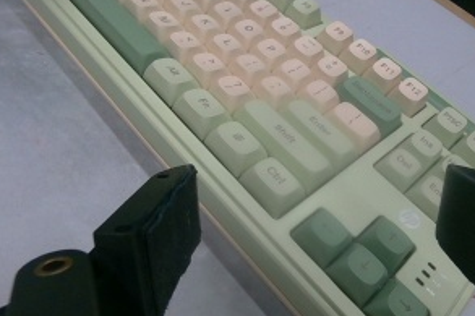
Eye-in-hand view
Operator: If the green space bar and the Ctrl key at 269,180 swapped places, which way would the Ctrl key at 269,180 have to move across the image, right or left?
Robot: Left
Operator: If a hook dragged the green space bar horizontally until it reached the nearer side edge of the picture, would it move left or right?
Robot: Left
